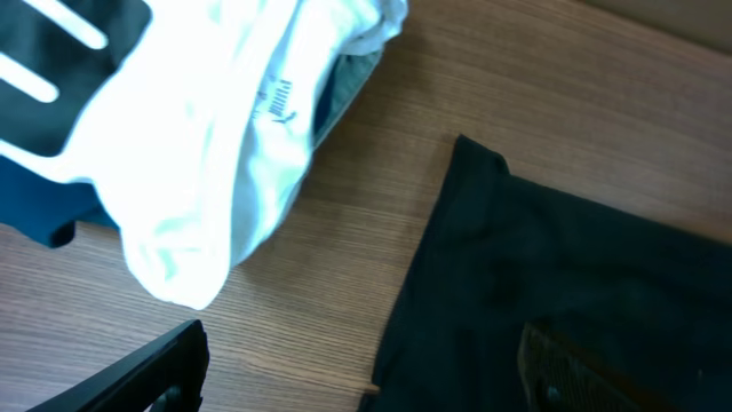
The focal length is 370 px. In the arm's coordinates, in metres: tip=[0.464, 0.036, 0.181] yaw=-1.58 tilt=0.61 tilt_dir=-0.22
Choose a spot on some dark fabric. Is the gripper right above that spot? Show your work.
Dark fabric: pixel (44, 205)
Going straight down, the gripper lands at: (326, 284)
Error right in the picture ~ -0.139 m
Error up in the picture ~ 0.043 m
Picture right, in the arm's axes = (cos(yaw), sin(yaw)) = (cos(-1.58), sin(-1.58)) = (-0.009, -1.000)
Picture up, in the arm's axes = (-sin(yaw), cos(yaw)) = (1.000, -0.009)
Move = error right * picture right + error up * picture up = -0.139 * (-0.009, -1.000) + 0.043 * (1.000, -0.009) = (0.044, 0.139) m
Goal = tip + move = (0.464, 0.036) + (0.044, 0.139) = (0.508, 0.175) m
Length of the move = sqrt(0.044**2 + 0.139**2) = 0.146 m
Lined up (within 0.02 m)? 0.146 >= 0.02, so no
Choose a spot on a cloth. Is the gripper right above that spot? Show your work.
Cloth: pixel (189, 148)
Going straight down, the gripper lands at: (326, 284)
Error right in the picture ~ -0.067 m
Error up in the picture ~ 0.066 m
Picture right, in the arm's axes = (cos(yaw), sin(yaw)) = (cos(-1.58), sin(-1.58)) = (-0.009, -1.000)
Picture up, in the arm's axes = (-sin(yaw), cos(yaw)) = (1.000, -0.009)
Move = error right * picture right + error up * picture up = -0.067 * (-0.009, -1.000) + 0.066 * (1.000, -0.009) = (0.067, 0.066) m
Goal = tip + move = (0.464, 0.036) + (0.067, 0.066) = (0.531, 0.102) m
Length of the move = sqrt(0.067**2 + 0.066**2) = 0.094 m
Lined up (within 0.02 m)? 0.094 >= 0.02, so no
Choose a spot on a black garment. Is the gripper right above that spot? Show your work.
Black garment: pixel (532, 255)
Going straight down, the gripper lands at: (326, 284)
Error right in the picture ~ 0.171 m
Error up in the picture ~ 0.025 m
Picture right, in the arm's axes = (cos(yaw), sin(yaw)) = (cos(-1.58), sin(-1.58)) = (-0.009, -1.000)
Picture up, in the arm's axes = (-sin(yaw), cos(yaw)) = (1.000, -0.009)
Move = error right * picture right + error up * picture up = 0.171 * (-0.009, -1.000) + 0.025 * (1.000, -0.009) = (0.023, -0.171) m
Goal = tip + move = (0.464, 0.036) + (0.023, -0.171) = (0.487, -0.135) m
Length of the move = sqrt(0.023**2 + (-0.171)**2) = 0.173 m
Lined up (within 0.02 m)? 0.173 >= 0.02, so no
